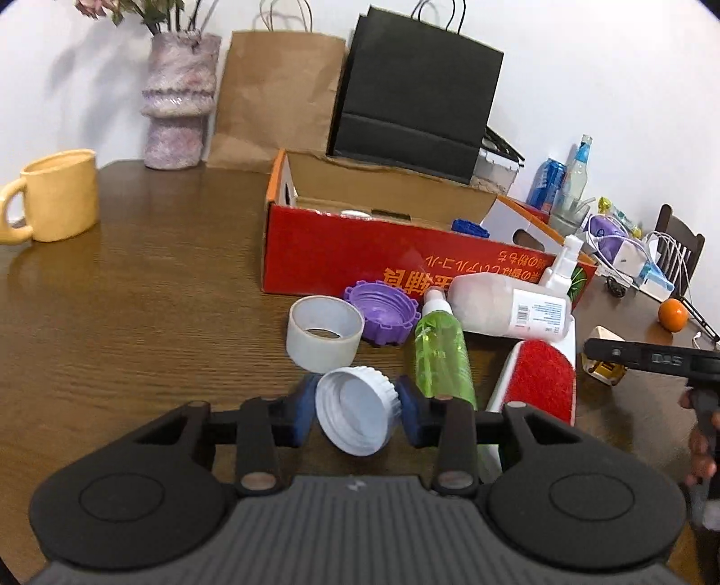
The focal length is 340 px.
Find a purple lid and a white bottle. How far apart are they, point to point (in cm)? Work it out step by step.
Purple lid: pixel (380, 310), depth ≈ 23.0 cm
White bottle: pixel (508, 306), depth ≈ 20.6 cm
Gap across the image ≈ 8.4 cm
Depth gap = 23.0 - 20.6 = 2.4 cm
Total distance = √(gap across the image² + depth gap²) = √(8.4² + 2.4²) = 8.7 cm
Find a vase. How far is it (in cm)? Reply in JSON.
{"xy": [178, 99], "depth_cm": 39.7}
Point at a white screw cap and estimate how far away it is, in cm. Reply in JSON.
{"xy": [357, 410], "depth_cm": 14.1}
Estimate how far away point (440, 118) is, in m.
0.494
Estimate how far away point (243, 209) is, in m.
0.371
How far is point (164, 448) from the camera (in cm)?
6.4
